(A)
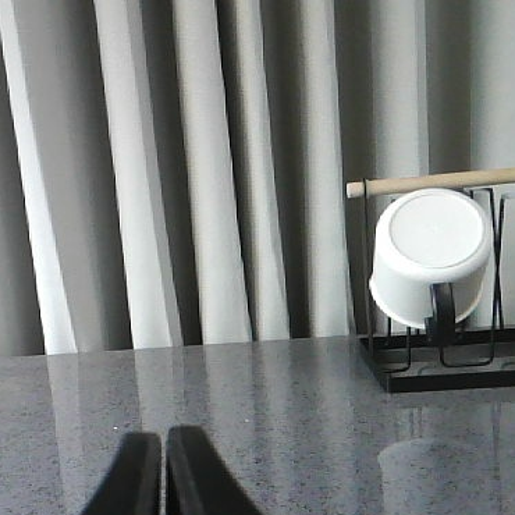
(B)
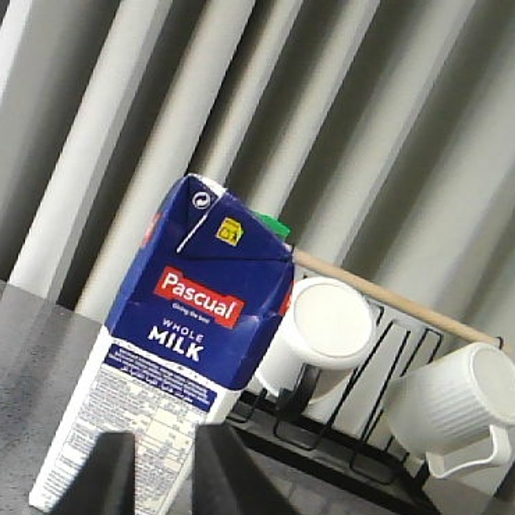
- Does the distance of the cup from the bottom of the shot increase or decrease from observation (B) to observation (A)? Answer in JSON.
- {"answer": "increase"}
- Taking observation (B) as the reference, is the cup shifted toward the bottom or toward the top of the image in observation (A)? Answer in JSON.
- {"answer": "toward the top"}
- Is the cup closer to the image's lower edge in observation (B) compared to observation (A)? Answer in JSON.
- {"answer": "yes"}
